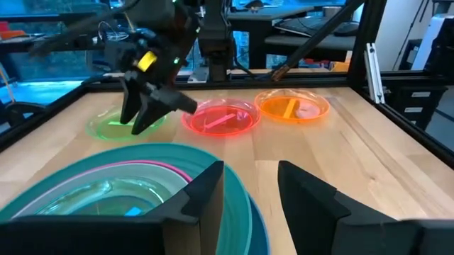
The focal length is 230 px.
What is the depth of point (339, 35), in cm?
87.0
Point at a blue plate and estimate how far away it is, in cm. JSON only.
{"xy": [191, 159], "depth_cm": 31.0}
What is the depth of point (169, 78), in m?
0.354
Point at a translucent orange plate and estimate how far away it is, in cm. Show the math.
Position in the image: (292, 105)
Edge pixels: (255, 103), (329, 108)
Span in the image = sqrt((329 - 255)**2 + (108 - 103)**2) = 74 px
Real span ~ 15.9 cm
Depth = focal length * real span / span in the image = 230 * 15.9 / 74 = 49.4 cm
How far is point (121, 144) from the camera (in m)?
0.404
